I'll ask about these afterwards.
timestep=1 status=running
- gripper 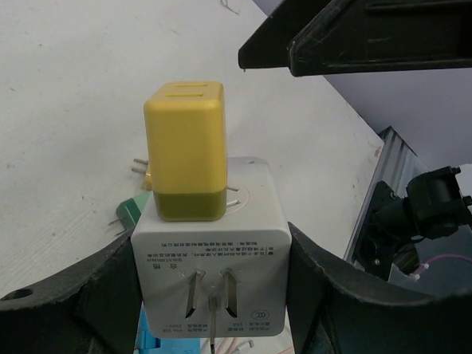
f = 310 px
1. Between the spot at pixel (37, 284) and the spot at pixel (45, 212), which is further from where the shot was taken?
the spot at pixel (45, 212)
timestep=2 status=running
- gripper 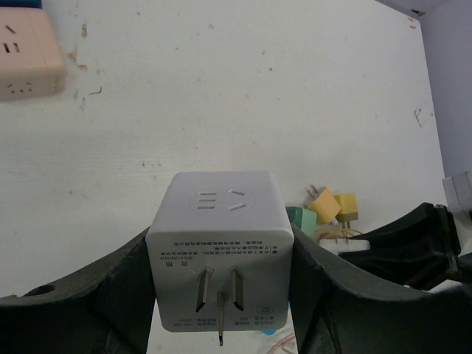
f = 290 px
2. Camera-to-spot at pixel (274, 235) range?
11.4 cm
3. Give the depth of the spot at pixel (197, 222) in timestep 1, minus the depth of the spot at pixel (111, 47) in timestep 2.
-20.5 cm
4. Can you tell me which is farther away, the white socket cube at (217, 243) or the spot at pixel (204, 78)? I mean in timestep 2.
the spot at pixel (204, 78)
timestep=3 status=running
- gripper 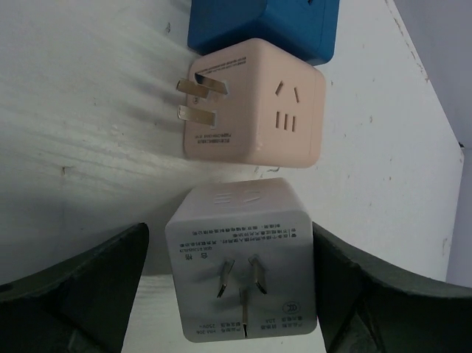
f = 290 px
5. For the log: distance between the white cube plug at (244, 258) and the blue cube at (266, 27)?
10.0 cm
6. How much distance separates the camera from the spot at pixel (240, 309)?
11.2 cm
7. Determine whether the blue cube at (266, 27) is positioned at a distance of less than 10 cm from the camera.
no
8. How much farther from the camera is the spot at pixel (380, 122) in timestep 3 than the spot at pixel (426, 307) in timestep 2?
32.1 cm
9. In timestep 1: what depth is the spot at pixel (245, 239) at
11.1 cm
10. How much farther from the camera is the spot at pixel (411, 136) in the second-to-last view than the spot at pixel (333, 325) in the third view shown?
55.1 cm
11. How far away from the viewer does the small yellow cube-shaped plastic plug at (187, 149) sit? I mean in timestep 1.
10.0 cm
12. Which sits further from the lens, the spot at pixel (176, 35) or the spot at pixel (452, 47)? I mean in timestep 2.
the spot at pixel (452, 47)
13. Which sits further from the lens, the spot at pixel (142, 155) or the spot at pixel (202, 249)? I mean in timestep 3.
the spot at pixel (142, 155)
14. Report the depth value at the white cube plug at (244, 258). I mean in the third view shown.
10.8 cm
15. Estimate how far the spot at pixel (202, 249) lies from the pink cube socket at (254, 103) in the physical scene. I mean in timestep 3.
6.6 cm
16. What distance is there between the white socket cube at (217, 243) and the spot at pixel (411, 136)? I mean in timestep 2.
68.3 cm
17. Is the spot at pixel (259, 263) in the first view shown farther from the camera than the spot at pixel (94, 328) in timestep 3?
yes
